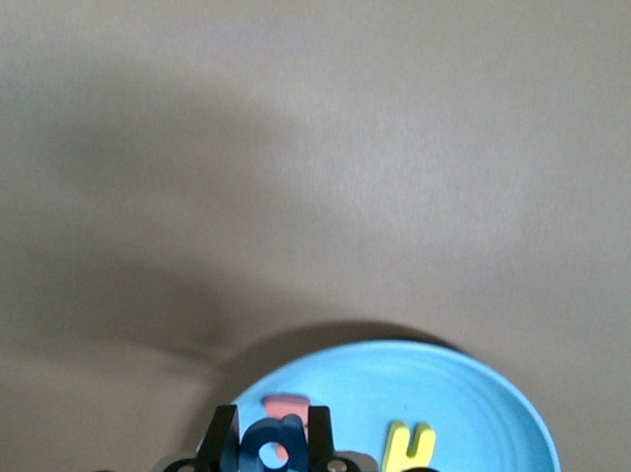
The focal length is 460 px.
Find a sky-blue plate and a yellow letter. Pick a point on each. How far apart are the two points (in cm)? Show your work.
Sky-blue plate: pixel (492, 432), depth ≈ 24.5 cm
Yellow letter: pixel (406, 447), depth ≈ 24.0 cm
Difference in the image plane ≈ 4.8 cm
Depth difference = 24.5 - 24.0 = 0.5 cm
Distance = √(difference in the image plane² + depth difference²) = √(4.8² + 0.5²) = 4.8 cm
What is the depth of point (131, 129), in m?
0.209
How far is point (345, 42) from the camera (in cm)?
20.7
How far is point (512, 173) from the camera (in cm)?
22.5
